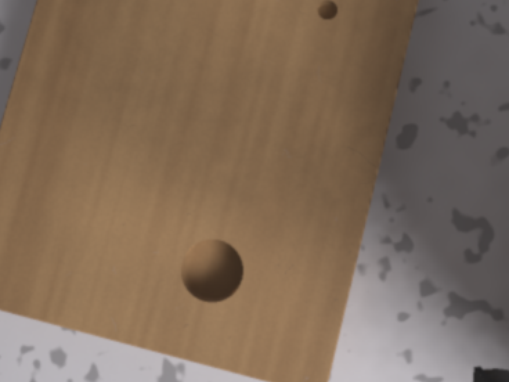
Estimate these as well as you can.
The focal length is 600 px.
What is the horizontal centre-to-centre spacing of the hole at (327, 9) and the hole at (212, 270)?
Around 6.8 centimetres
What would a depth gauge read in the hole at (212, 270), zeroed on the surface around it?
Around 0.7 centimetres
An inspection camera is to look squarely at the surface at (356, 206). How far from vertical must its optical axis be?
Around 0°
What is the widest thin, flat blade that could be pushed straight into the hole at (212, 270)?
Around 1.5 centimetres
